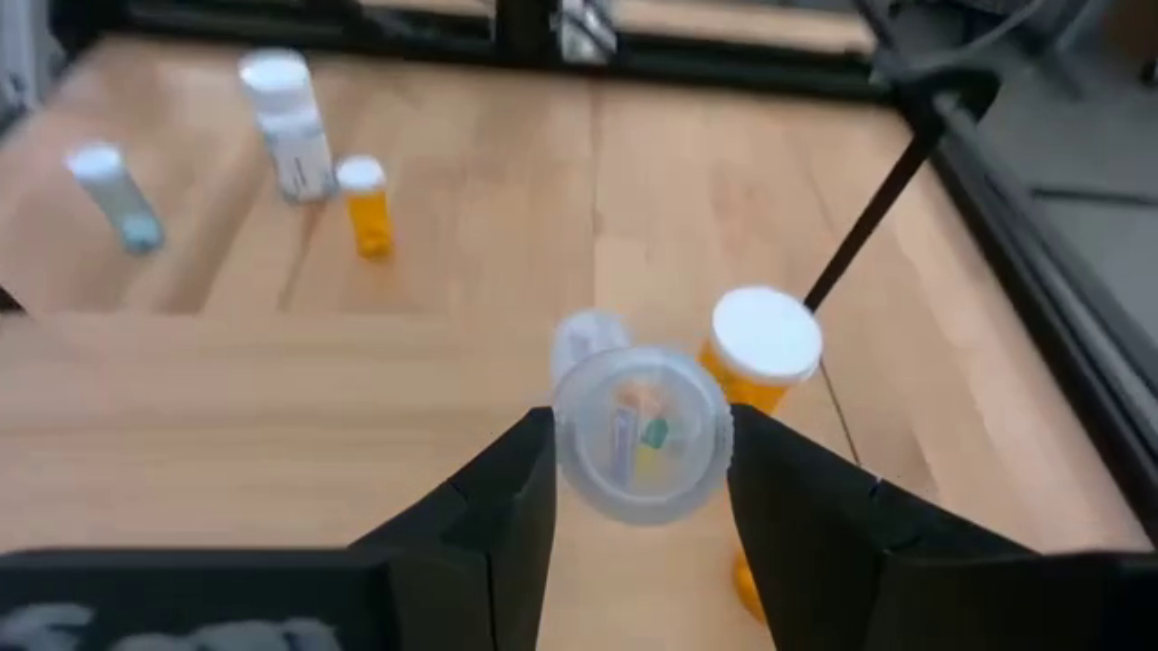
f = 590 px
Can I get the width of the white cap at [766, 328]? Report lengths in cm. Number only. 4.5
Need depth of the orange white-capped bottle at [359, 170] from the camera. Report lengths in cm. Number only. 33.7
What distance separates the orange white-capped bottle at [359, 170] from the white cap at [766, 328]? Report lengths in cm. Number only. 24.5
